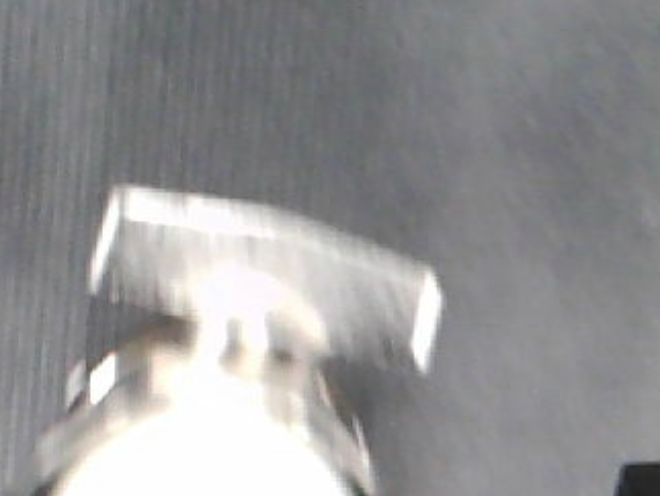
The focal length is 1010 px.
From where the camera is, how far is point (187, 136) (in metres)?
0.198

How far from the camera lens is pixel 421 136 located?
20.0 centimetres

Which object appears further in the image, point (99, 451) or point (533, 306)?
point (533, 306)

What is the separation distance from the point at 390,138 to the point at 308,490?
0.079 m

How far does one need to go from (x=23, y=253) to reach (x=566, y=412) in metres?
0.113

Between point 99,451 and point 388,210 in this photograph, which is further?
point 388,210

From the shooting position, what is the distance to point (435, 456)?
0.206 meters

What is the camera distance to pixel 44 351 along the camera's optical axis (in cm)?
20.1

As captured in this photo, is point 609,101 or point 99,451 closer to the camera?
point 99,451

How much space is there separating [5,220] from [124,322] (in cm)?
3.1

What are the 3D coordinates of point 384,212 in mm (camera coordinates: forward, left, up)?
(201, -11, 7)

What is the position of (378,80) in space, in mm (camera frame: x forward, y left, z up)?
(199, -9, 33)

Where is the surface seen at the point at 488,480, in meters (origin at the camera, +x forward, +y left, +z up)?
(0.207, -0.032, -0.047)

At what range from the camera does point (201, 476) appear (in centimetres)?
14.5

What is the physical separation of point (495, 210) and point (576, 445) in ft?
0.167

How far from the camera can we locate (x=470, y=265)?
0.667 feet

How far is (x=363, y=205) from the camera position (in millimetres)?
200

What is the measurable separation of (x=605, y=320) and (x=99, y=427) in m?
0.104

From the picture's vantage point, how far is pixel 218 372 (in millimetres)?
176

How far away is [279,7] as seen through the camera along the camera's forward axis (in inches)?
7.73

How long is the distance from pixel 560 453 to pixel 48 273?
109 millimetres
